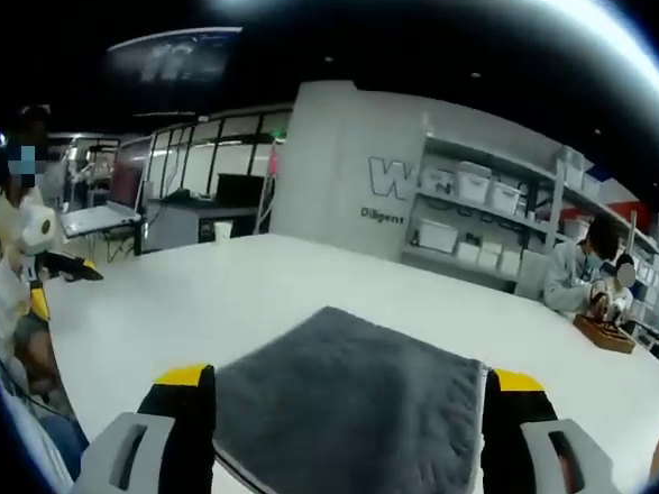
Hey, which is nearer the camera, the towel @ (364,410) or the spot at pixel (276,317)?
The towel @ (364,410).
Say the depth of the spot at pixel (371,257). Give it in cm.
~115.7cm.
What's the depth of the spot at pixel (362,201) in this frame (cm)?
~279.0cm.
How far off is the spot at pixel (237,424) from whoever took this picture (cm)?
~18.1cm.
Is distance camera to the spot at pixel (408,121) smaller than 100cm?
No.
